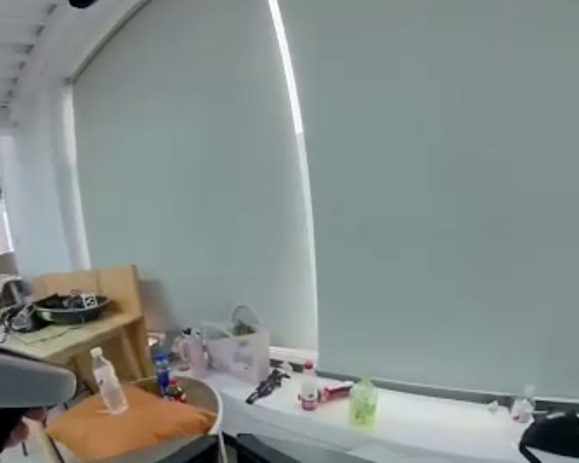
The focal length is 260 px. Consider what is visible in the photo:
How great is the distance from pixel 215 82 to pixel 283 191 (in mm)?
614

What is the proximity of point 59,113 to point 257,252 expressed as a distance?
6.462 ft

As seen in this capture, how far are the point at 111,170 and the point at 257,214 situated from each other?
43.86 inches

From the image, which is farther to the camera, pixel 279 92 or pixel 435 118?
pixel 279 92

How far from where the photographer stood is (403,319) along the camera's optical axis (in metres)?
0.916

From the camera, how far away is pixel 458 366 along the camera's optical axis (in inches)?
32.49

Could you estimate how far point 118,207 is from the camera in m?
1.503

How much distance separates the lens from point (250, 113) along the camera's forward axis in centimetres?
111.0

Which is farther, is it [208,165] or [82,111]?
[82,111]

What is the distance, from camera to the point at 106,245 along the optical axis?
1.596 metres

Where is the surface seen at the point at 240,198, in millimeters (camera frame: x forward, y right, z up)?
(1172, -214, 150)

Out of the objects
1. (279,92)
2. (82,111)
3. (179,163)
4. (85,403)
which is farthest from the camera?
(82,111)

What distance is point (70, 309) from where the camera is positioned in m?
1.020

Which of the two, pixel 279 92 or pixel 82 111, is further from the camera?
pixel 82 111

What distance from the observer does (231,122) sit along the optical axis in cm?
115.0

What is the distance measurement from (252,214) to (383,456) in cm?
105.1

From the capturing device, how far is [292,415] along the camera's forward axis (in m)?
0.889

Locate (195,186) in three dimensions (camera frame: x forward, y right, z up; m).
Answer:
(1.254, -0.452, 0.234)

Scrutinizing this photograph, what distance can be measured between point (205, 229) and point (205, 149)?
38.1 centimetres

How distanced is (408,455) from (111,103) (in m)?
2.335

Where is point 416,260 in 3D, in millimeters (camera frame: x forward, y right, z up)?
(892, 439, -86)

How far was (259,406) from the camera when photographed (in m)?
0.958

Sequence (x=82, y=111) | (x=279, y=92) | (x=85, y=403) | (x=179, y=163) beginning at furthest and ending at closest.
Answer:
(x=82, y=111) → (x=179, y=163) → (x=279, y=92) → (x=85, y=403)
